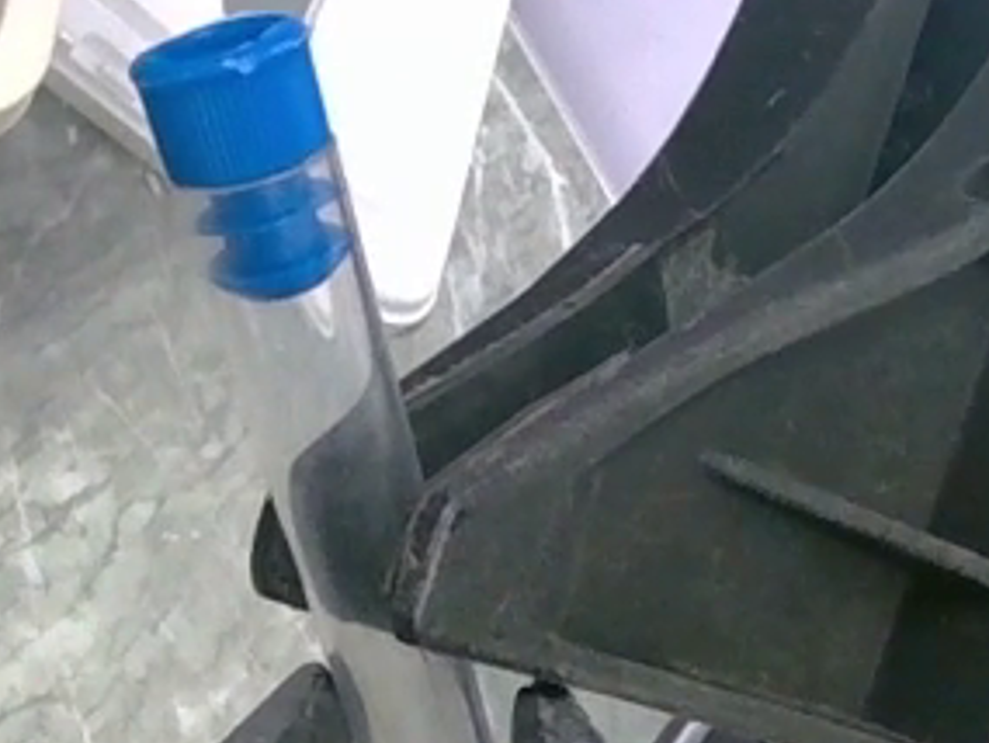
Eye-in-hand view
Q: Teleop here, how wide is the blue cap at (220, 78) so I can set the jaws?
A: 0.5 inches
Q: Could you estimate how far the blue cap at (220, 78) is from the camera?
A) 4.0 inches
B) 7.1 inches
A: A
